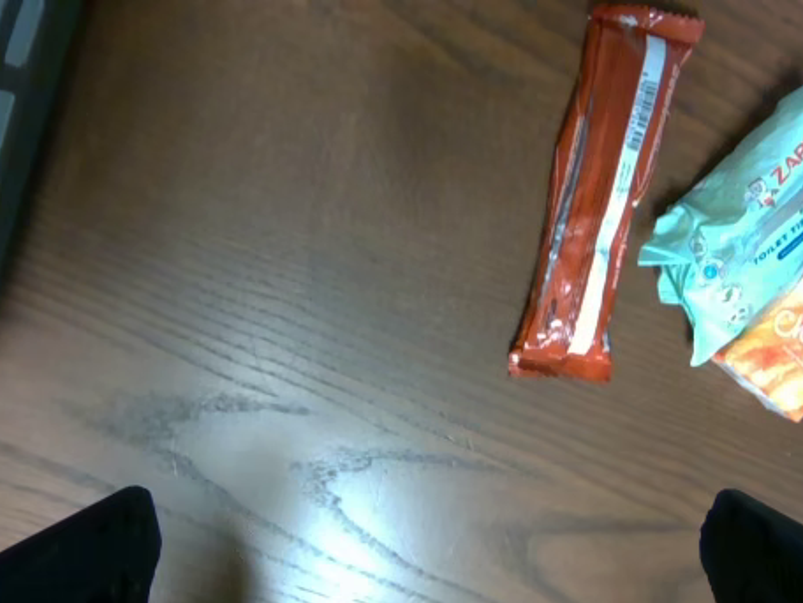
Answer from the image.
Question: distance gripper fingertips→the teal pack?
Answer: 24.3 centimetres.

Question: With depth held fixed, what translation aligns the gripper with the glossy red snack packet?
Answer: Right: 9.5 centimetres, up: 7.3 centimetres.

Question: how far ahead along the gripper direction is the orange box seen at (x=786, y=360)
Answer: 16.7 centimetres.

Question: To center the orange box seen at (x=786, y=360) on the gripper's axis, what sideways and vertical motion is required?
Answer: Right: 17.3 centimetres, down: 6.7 centimetres.

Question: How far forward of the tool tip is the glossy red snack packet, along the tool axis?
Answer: 21.2 centimetres.

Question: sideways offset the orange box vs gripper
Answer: Right: 17.3 centimetres.

